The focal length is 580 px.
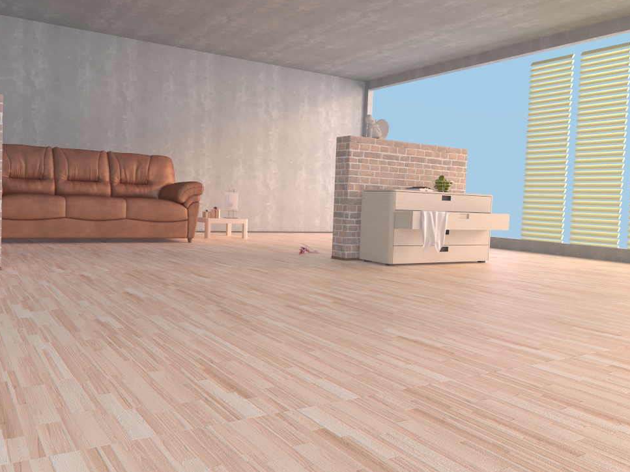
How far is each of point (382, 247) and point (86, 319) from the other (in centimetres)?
281

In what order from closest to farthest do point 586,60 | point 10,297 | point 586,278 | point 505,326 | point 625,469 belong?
point 625,469
point 505,326
point 10,297
point 586,278
point 586,60

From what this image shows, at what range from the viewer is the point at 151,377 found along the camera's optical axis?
1565 mm

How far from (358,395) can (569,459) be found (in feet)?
1.69

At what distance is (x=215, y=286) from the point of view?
319cm

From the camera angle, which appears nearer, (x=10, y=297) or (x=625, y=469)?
(x=625, y=469)

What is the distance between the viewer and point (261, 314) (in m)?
2.46

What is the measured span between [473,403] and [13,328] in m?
1.59

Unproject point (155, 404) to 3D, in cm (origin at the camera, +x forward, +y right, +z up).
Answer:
(136, -37, -40)

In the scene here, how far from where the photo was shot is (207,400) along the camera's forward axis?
4.60ft

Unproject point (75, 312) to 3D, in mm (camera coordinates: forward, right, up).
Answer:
(2375, -981, -312)

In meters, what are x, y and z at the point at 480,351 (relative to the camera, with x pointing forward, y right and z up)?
(1.97, 0.57, -0.40)

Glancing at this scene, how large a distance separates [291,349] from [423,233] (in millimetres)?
2719

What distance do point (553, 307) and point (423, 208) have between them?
192cm

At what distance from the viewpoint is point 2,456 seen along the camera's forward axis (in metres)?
1.07

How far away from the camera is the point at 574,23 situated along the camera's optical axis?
6.05 meters

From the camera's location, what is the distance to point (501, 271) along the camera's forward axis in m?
4.55

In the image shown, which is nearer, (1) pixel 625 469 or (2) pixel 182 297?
(1) pixel 625 469

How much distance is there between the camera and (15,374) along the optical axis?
1.55 metres

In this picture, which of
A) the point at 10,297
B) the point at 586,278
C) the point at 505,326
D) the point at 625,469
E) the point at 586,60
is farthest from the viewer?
the point at 586,60

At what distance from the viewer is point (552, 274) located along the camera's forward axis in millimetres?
4456

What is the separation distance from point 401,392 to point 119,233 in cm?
479

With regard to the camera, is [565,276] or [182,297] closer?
[182,297]
